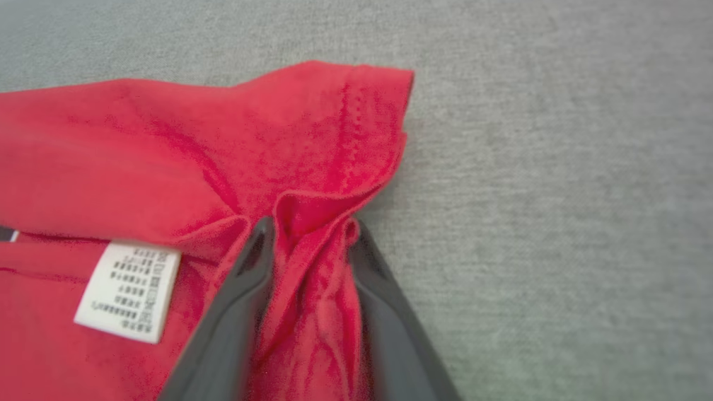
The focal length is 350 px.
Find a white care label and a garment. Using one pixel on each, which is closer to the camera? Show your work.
White care label: at (122, 308), depth ≈ 8.9 cm
Garment: at (151, 161), depth ≈ 11.4 cm
Compare the depths: 8.9 < 11.4
Answer: white care label
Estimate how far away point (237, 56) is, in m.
0.15
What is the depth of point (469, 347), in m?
0.08
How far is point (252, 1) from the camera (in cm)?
18.2
